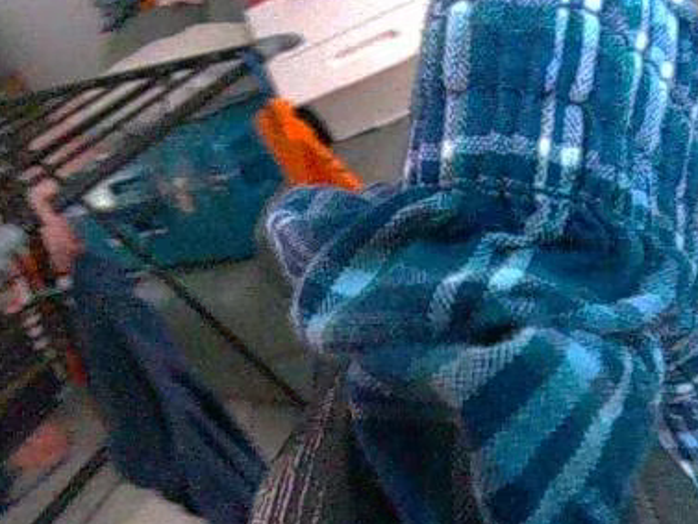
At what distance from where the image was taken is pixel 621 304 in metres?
0.067

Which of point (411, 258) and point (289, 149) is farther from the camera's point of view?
point (289, 149)

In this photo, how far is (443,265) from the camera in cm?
7.0

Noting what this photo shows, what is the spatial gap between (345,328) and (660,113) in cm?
4.5

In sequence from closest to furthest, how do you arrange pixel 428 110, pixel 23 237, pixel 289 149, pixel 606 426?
pixel 606 426 < pixel 428 110 < pixel 23 237 < pixel 289 149

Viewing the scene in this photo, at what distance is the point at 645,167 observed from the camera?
0.082m

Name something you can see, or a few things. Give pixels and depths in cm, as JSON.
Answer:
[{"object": "bunched plaid cloth", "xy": [541, 304], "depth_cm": 6.5}]

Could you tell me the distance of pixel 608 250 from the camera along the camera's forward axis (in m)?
0.072

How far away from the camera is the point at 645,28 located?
3.29 inches

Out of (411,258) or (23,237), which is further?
(23,237)

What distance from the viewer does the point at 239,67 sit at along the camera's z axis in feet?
2.974

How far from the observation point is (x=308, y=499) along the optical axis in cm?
6.5

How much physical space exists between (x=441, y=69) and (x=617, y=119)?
0.064ft

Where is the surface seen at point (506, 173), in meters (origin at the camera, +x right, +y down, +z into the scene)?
(0.016, -0.009, 0.075)

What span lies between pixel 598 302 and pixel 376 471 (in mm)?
25

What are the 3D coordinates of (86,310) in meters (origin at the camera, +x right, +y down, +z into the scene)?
(-0.270, 0.050, 0.792)

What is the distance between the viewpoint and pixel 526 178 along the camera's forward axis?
0.245ft
